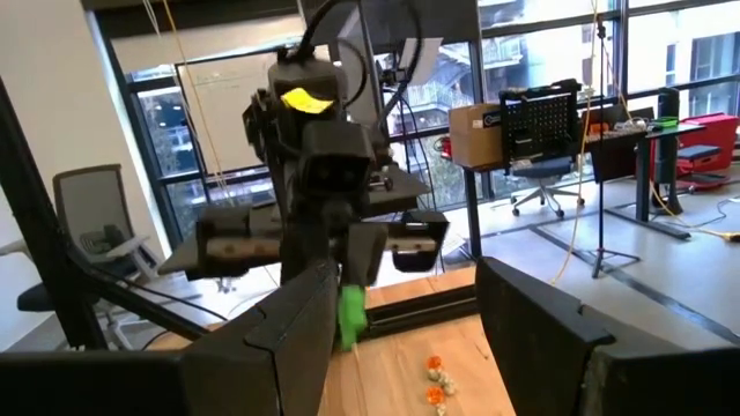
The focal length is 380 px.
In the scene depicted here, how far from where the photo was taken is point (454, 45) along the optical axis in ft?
11.332

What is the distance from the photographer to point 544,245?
2829mm

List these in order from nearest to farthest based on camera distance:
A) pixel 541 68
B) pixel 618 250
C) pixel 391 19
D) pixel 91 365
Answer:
pixel 91 365, pixel 618 250, pixel 391 19, pixel 541 68

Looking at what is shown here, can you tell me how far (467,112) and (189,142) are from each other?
2501 millimetres

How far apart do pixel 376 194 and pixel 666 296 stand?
1.891 m

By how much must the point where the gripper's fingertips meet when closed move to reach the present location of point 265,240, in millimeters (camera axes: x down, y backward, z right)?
(6, -164, -92)

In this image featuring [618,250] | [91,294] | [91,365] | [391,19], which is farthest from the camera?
[391,19]

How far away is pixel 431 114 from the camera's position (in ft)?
11.715

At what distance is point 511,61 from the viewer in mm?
3553

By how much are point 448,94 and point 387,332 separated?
3.229 meters

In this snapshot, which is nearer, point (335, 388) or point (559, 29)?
point (335, 388)

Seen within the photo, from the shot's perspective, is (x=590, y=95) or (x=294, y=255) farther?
(x=590, y=95)

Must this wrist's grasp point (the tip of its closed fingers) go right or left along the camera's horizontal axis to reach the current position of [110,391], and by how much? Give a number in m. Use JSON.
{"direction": "left", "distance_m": 0.036}

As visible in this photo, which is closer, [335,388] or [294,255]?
[294,255]

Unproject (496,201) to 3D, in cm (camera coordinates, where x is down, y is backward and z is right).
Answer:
(-5.7, -365.5, 116.7)

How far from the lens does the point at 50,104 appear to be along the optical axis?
2.793m

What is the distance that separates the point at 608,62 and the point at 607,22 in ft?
1.216

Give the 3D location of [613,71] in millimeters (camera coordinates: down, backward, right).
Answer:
(-1343, -3643, 2322)

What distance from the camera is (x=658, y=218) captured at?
9.557ft

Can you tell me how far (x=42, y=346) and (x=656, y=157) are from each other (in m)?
4.699

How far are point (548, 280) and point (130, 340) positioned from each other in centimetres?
257.4

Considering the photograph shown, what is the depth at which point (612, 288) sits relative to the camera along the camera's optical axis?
214.9cm

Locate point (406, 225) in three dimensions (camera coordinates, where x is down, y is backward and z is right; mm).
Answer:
(15, -304, 24)

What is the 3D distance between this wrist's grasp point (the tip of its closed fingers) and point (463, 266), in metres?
2.683

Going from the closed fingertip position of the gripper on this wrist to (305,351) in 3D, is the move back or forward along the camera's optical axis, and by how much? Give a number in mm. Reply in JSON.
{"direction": "back", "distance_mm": 35}

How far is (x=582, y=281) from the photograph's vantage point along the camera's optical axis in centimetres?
227.8

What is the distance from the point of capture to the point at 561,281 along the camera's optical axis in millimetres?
2313
